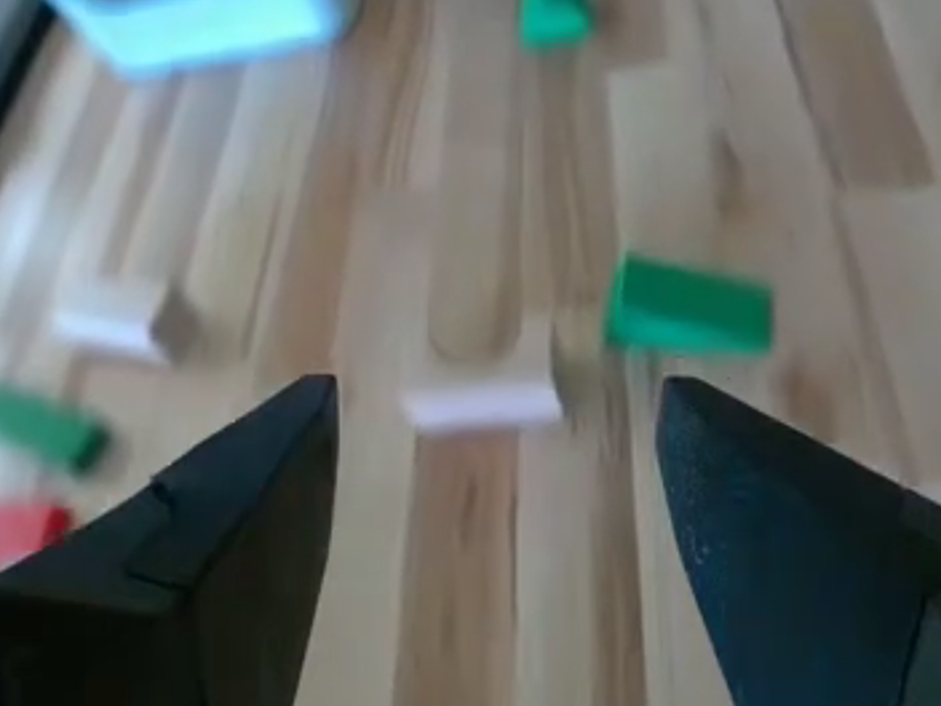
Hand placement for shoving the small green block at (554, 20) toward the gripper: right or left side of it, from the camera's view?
Right.
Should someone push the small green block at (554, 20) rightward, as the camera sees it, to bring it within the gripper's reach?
No.
